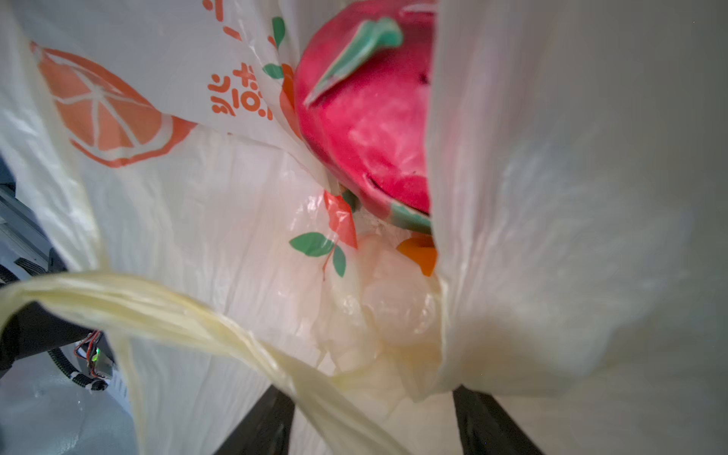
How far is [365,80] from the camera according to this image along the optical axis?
80 mm

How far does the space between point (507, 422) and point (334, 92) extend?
0.103m

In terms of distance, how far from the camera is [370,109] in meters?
0.083

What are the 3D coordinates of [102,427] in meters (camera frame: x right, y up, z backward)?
(-0.325, -0.214, -0.308)

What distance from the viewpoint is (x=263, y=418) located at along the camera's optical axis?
7.2 centimetres

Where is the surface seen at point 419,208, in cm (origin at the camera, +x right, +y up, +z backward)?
(1.8, 1.0, -9.4)

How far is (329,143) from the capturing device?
9.2cm

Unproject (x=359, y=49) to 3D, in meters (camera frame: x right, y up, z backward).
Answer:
(-0.003, 0.052, -0.076)

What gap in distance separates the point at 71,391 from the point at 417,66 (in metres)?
0.521

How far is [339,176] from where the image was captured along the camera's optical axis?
0.103 m

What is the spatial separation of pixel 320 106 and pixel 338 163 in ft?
0.061

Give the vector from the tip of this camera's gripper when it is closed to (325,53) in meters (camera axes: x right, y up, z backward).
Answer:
(-0.013, 0.107, 0.011)

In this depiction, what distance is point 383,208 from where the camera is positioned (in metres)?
0.097

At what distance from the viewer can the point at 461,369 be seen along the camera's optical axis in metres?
0.117

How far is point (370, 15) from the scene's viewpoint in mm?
78

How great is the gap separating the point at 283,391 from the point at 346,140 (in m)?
0.082

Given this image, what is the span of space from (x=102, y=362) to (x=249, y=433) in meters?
0.343

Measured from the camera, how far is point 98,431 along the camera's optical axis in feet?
1.022

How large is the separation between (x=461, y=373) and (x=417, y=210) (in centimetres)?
7.6
